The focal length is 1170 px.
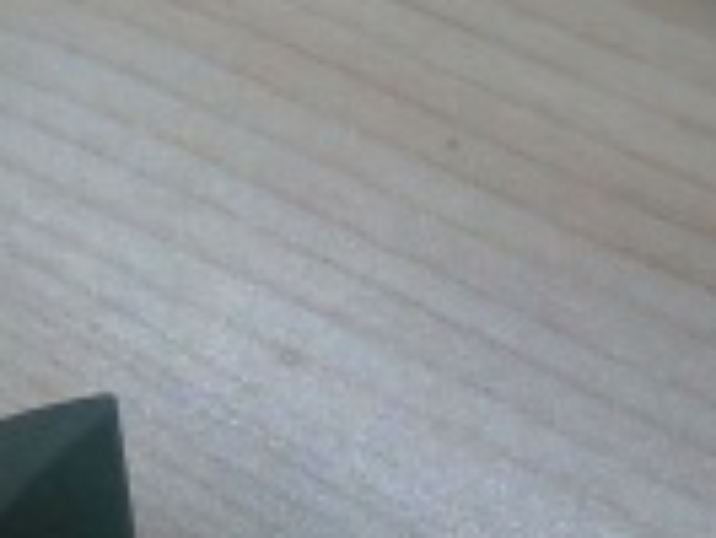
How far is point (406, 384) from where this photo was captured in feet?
0.374

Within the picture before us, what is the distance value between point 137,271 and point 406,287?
0.091 feet

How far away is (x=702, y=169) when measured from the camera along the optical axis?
12.1cm

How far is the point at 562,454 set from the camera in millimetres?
107

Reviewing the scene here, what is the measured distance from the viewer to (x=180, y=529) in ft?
0.363

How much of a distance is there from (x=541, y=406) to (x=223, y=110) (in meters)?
0.051

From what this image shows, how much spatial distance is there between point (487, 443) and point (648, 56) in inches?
1.97

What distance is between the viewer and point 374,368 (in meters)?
0.116

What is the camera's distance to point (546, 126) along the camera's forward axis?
0.127m

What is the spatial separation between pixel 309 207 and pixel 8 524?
6.0cm

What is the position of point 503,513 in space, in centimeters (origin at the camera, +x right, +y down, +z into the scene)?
(1.3, 2.2, 10.5)

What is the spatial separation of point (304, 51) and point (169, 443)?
4.9 centimetres

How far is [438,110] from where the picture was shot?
0.131 metres

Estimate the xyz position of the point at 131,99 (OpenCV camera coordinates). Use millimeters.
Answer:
(-24, -18, 139)

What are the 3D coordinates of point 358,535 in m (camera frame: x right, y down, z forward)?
(0.000, 0.024, 0.107)

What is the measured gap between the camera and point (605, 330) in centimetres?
11.3

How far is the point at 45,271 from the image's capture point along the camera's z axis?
0.422 ft
